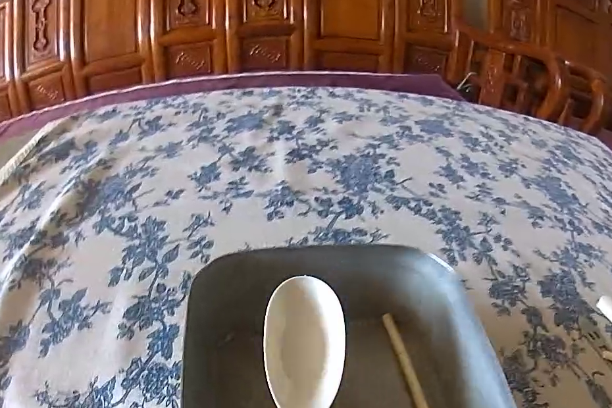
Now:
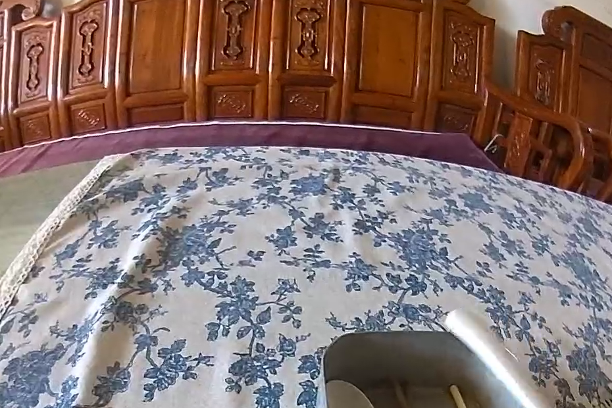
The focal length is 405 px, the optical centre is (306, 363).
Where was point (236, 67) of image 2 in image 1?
[192, 24]
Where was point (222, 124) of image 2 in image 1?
[181, 82]
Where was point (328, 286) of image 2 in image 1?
[246, 216]
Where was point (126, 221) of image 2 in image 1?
[54, 180]
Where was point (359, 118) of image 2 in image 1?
[324, 65]
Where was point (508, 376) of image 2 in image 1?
moved
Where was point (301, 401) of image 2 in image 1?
hidden
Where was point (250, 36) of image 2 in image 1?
out of view
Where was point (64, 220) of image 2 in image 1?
out of view
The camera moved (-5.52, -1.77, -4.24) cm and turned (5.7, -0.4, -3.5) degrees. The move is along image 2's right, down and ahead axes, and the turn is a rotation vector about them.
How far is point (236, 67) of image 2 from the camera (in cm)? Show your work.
Match in image 1: (192, 24)
Lens distortion: too large to triangulate
Estimated depth ≈ 96.5 cm
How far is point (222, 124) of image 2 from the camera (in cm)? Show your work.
Match in image 1: (181, 82)
Lens distortion: too large to triangulate
Estimated depth ≈ 101.0 cm
